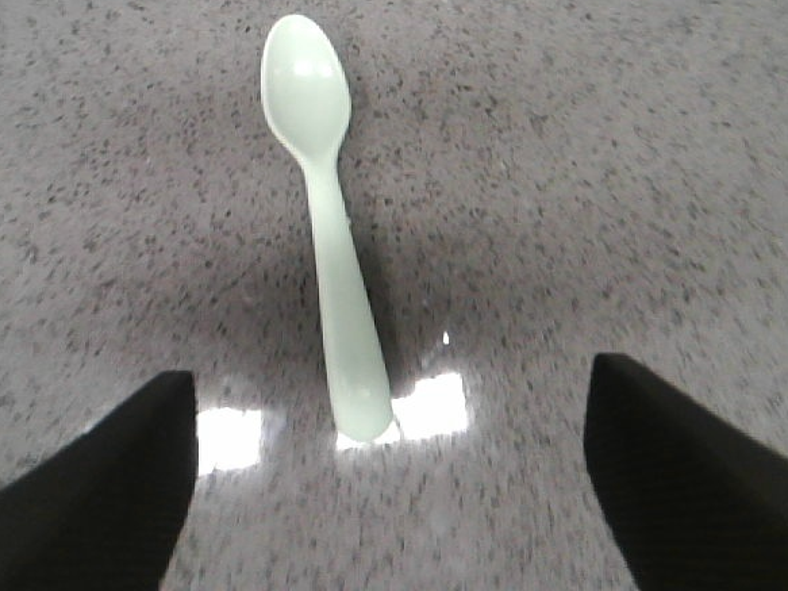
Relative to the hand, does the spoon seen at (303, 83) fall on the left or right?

Left, as far as I can tell.

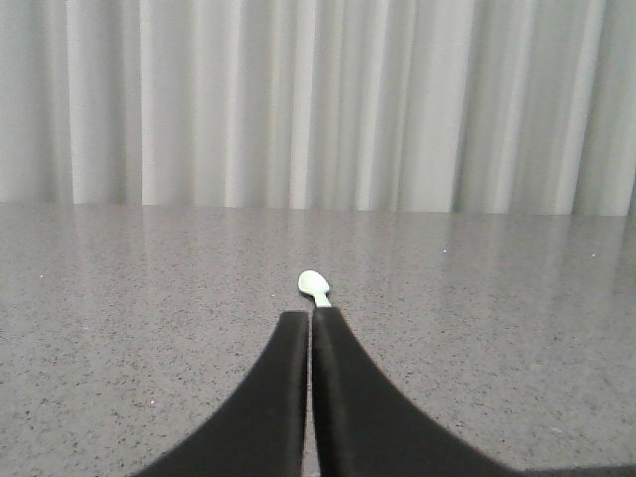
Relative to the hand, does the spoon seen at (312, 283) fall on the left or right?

Right, as far as I can tell.

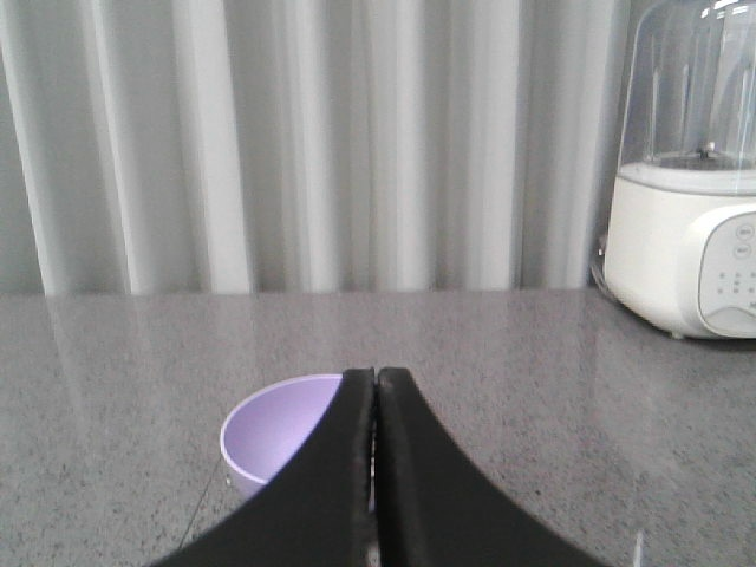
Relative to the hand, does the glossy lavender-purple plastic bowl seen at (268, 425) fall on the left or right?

Left, as far as I can tell.

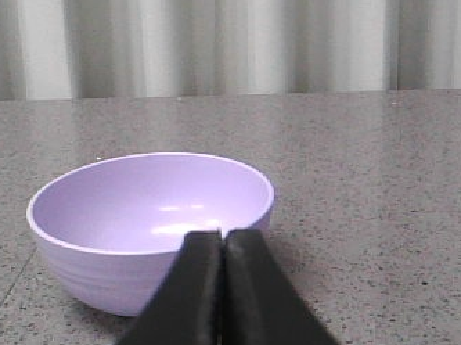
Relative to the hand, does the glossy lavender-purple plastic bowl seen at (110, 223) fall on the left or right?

Left, as far as I can tell.

